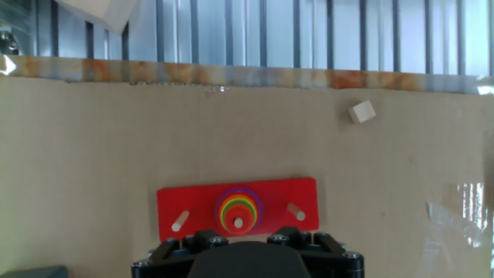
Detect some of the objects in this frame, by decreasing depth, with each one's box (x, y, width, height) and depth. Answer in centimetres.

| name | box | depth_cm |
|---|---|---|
| red wooden peg board | [157, 178, 162, 63] | 39.8 |
| small wooden cube | [349, 100, 27, 24] | 39.3 |
| colorful stacking ring | [216, 188, 46, 47] | 34.7 |

